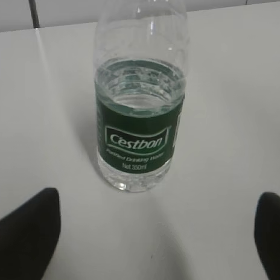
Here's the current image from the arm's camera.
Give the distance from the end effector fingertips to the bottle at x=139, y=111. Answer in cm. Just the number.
6.7
